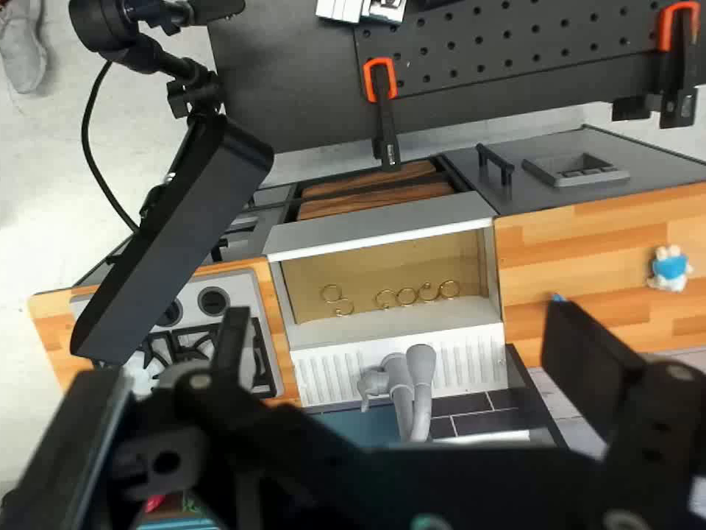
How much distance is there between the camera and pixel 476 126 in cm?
133.6

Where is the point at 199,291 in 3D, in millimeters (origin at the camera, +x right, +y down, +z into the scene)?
(-251, 44, 867)

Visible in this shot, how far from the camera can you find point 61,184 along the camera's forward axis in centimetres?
139.5

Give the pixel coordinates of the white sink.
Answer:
(383, 324)

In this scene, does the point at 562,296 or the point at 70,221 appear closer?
the point at 562,296

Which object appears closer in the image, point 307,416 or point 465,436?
point 307,416

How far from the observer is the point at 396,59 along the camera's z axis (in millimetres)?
535

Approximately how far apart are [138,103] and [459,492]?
142.4 centimetres

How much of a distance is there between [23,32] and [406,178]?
93.9 cm

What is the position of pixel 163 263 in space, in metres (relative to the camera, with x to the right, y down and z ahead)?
(-0.111, -0.001, 0.309)

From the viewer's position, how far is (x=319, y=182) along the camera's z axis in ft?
4.455

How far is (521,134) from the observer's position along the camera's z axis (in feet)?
4.388

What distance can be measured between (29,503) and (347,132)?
526 millimetres

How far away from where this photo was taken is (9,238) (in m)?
1.450

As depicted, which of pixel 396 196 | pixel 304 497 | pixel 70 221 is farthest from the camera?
pixel 70 221

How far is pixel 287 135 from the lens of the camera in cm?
57.2

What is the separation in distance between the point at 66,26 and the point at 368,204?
0.863 metres

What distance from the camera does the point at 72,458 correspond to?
0.283 ft
